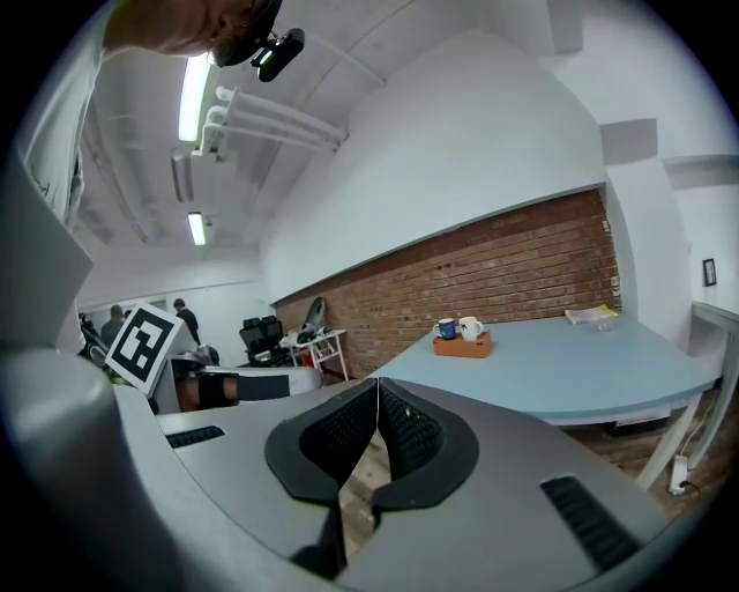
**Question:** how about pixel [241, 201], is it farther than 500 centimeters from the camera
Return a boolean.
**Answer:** False

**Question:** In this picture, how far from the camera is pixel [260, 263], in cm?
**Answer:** The depth is 406.6 centimeters.

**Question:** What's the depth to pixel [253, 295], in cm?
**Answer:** It's roughly 385.8 centimeters from the lens.

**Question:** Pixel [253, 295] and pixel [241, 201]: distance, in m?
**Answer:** Best guess: 2.320 meters.

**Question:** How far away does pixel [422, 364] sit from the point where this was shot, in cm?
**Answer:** 75.2 centimeters from the camera.

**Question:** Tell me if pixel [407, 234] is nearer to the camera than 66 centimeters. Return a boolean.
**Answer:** False

